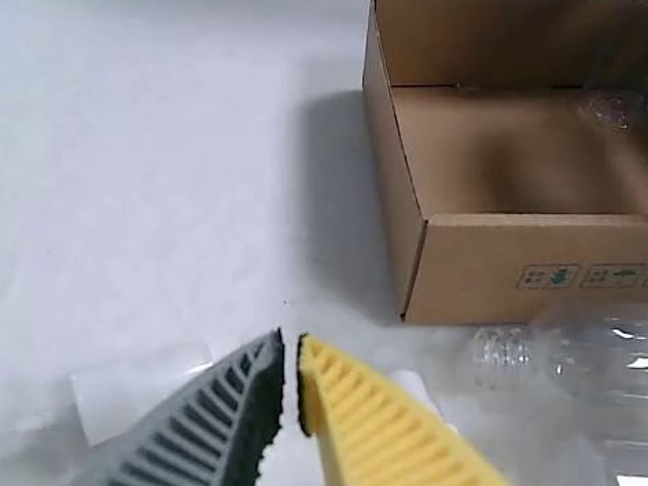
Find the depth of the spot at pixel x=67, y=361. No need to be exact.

279 mm.

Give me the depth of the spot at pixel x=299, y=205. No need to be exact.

345 mm.

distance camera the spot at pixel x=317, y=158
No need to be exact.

368 mm.

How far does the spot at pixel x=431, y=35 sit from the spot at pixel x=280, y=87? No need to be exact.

104 mm.

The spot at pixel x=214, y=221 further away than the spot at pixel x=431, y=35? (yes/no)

No.

